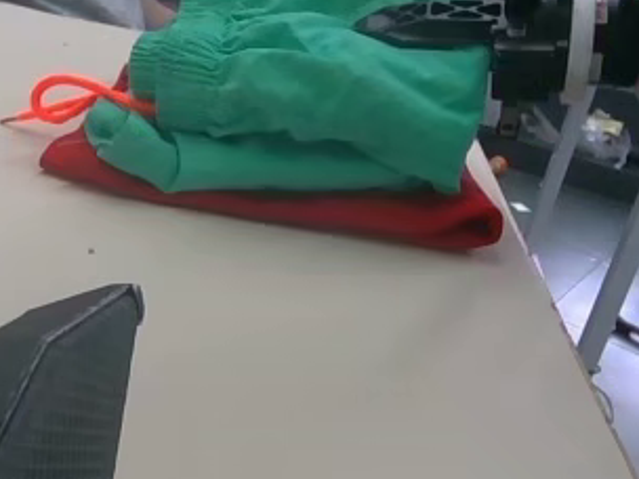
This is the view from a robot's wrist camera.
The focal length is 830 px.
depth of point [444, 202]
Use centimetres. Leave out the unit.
40.4
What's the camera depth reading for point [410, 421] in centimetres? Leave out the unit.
28.0
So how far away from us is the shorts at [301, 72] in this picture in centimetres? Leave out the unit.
38.2
